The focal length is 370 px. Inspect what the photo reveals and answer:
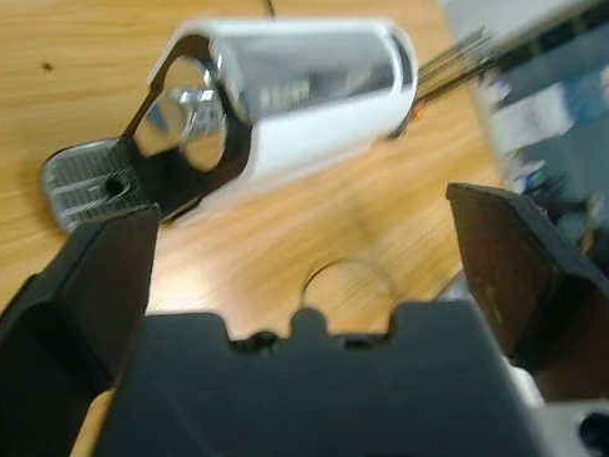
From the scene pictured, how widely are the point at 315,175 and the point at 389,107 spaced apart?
0.25m

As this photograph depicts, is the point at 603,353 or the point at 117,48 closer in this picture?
the point at 603,353

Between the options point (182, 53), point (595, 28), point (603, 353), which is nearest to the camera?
point (603, 353)

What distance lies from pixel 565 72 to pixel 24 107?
9.118ft

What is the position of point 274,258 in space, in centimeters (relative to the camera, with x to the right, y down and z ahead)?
(-3.9, 3.8, 47.3)

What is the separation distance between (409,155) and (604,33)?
2.21 m

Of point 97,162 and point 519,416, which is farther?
point 97,162

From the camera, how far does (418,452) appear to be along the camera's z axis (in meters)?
0.04

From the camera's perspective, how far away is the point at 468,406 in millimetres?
46

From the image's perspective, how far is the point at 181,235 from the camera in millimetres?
395

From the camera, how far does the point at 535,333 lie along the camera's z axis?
0.08 meters

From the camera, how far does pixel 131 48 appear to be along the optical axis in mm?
396

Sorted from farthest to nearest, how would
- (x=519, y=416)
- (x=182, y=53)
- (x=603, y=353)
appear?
(x=182, y=53), (x=603, y=353), (x=519, y=416)

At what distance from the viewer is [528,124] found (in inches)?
94.32

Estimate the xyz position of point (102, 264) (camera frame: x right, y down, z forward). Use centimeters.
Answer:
(-4.8, 0.9, 8.8)

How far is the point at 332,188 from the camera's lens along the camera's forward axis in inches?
22.47

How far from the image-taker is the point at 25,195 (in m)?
0.31

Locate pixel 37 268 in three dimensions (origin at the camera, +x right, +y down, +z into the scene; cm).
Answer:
(-22.3, 3.3, 30.4)

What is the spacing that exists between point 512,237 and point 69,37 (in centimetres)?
42.8

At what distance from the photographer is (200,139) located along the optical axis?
227 millimetres

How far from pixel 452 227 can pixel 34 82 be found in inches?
29.64

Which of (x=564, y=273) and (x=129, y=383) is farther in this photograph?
(x=564, y=273)

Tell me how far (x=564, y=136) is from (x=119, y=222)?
285.7 centimetres
